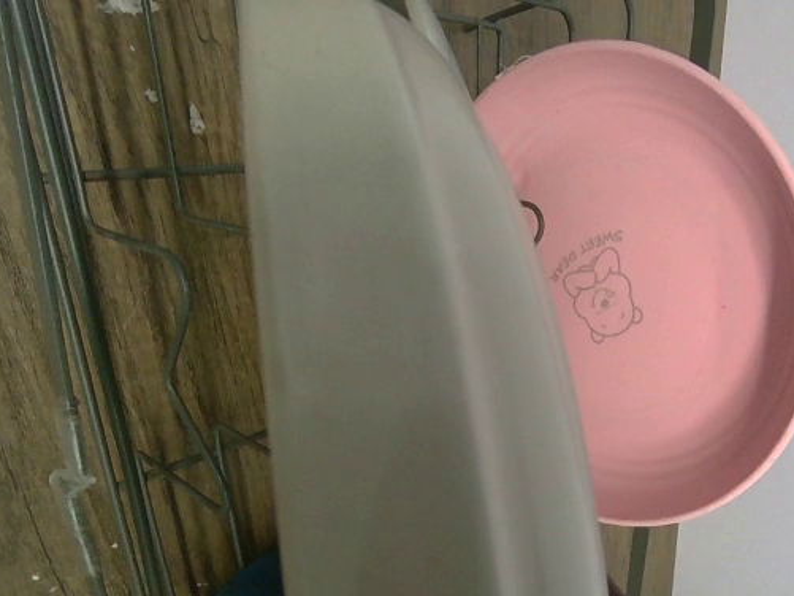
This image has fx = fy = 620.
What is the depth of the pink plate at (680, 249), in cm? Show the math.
Physical span: about 16.7 cm
Edge pixels: (609, 42), (743, 490)
Span in the image = sqrt((743 - 609)^2 + (490 - 42)^2) = 468 px
Distance = focal length * physical span / span in the image = 620 * 16.7 / 468 = 22.1 cm
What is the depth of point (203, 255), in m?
0.25
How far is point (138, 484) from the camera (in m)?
0.25
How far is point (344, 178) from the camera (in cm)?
6.0
